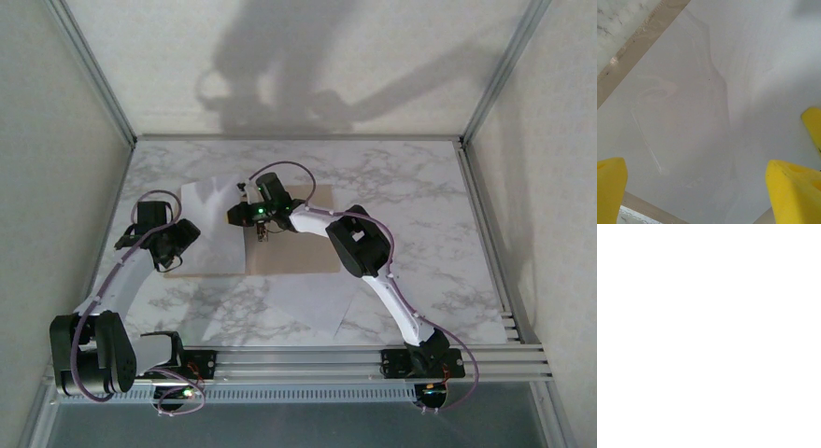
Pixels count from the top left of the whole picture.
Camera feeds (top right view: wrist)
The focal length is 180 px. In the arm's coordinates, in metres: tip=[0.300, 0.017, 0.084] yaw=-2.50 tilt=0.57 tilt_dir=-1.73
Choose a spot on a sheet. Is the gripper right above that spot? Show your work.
Sheet: at (695, 198)
Going straight down, the gripper lands at: (662, 134)
Error right in the picture ≈ 0.032 m
Error up in the picture ≈ -0.070 m
Picture right, in the arm's axes = (cos(yaw), sin(yaw)) = (cos(-2.50), sin(-2.50)) = (-0.801, -0.598)
Picture up, in the arm's axes = (-sin(yaw), cos(yaw)) = (0.598, -0.801)
Move = error right × picture right + error up × picture up = 0.032 × (-0.801, -0.598) + (-0.070) × (0.598, -0.801) = (-0.067, 0.037) m
Goal = tip + move = (0.300, 0.017) + (-0.067, 0.037) = (0.233, 0.054) m
Length of the move = √((-0.067)² + 0.037²) = 0.077 m
Lined up (within 0.02 m)? 0.077 ≥ 0.02, so no
